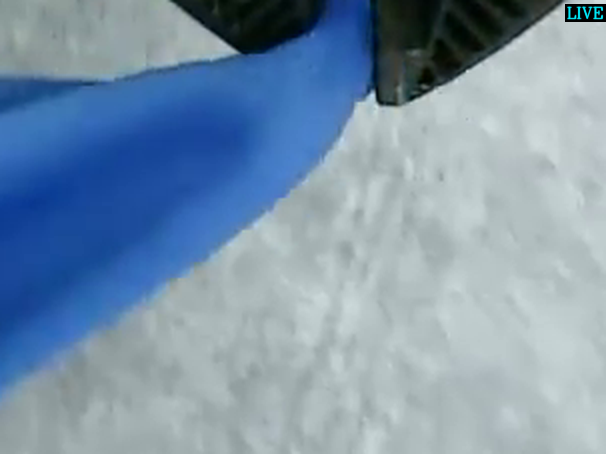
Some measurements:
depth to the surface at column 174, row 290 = 8.6 inches.
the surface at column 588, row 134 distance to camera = 9.1 inches.
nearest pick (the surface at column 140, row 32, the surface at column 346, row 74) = The surface at column 346, row 74.
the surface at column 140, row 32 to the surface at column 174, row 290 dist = 2.6 inches.
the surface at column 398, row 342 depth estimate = 8.5 inches.
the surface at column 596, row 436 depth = 8.4 inches.
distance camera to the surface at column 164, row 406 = 8.3 inches.
